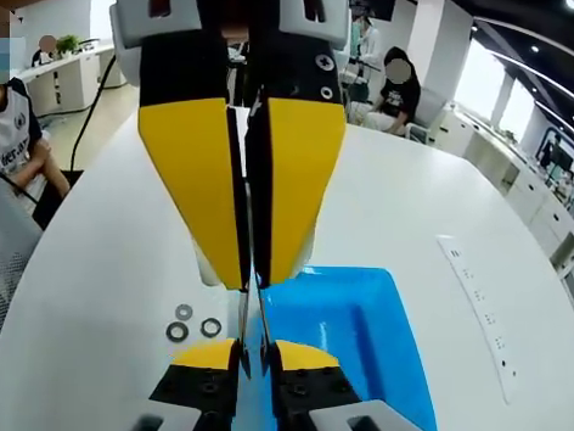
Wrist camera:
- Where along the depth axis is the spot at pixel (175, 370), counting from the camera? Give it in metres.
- Roughly 0.069 metres.
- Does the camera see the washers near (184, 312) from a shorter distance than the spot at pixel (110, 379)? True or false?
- False.
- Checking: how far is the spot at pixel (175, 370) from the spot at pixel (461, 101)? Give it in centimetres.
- Roughly 504.2 centimetres.
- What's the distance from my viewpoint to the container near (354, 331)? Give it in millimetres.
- Roughly 223 millimetres.
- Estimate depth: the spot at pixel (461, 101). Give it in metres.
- Roughly 3.430 metres.
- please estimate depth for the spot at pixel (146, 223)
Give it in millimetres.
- Roughly 268 millimetres.
